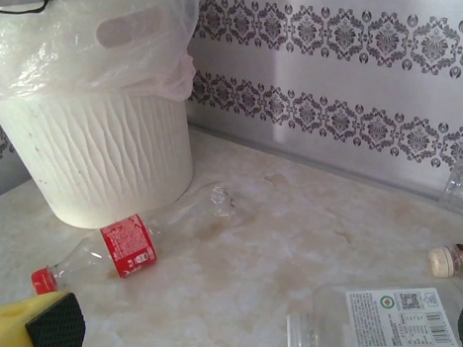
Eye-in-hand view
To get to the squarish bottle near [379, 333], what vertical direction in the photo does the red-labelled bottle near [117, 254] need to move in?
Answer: Down
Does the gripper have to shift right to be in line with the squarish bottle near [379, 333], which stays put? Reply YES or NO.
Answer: YES
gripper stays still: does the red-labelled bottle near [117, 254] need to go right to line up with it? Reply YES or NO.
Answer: YES
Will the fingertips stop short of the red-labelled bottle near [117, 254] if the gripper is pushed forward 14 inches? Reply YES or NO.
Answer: NO
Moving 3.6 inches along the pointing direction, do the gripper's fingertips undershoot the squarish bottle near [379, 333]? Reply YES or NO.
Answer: YES
